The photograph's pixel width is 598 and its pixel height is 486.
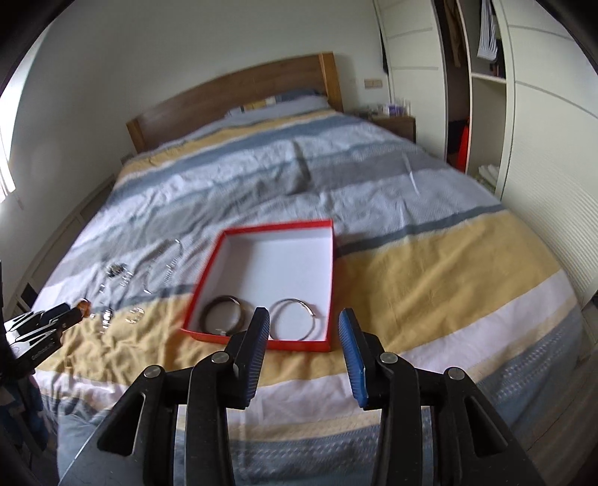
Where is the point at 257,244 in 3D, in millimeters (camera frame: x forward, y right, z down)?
(417, -85, -19)

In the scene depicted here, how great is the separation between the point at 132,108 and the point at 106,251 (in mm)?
1698

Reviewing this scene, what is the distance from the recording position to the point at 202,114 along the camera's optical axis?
1496 mm

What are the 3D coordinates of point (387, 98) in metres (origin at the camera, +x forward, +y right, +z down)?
(1.639, 0.757, -1.424)

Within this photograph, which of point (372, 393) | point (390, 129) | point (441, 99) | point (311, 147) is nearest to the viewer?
point (372, 393)

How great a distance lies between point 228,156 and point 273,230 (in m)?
0.730

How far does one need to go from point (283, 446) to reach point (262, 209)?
0.433 metres

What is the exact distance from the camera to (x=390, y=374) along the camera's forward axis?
7.0 cm

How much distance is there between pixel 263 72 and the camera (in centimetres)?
136.5

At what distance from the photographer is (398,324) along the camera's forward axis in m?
0.256

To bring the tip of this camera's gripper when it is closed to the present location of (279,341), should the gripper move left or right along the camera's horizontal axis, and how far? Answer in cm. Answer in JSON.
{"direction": "left", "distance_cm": 3.0}

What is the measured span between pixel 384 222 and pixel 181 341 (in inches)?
15.29

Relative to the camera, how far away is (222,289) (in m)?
0.361

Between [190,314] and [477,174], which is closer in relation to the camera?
[190,314]

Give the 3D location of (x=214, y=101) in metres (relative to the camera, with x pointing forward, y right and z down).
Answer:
(1.446, -0.721, -1.235)

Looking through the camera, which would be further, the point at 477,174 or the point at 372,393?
the point at 477,174

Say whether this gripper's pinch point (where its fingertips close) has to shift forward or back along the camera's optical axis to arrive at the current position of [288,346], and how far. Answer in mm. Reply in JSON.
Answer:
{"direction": "forward", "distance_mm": 124}

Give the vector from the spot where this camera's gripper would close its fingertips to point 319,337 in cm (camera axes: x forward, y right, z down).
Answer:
(14.7, 1.8, 6.7)

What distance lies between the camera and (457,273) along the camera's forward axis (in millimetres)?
279

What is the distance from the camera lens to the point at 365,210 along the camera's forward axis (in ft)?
1.394

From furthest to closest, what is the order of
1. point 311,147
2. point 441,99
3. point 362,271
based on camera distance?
point 441,99 > point 311,147 > point 362,271

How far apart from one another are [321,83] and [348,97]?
0.932ft

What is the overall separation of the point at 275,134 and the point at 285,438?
1219mm

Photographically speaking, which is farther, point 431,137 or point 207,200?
point 431,137

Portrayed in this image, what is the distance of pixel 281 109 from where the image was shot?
1372mm

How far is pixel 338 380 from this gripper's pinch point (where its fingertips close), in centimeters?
13.8

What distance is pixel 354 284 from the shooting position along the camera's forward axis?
1.029 feet
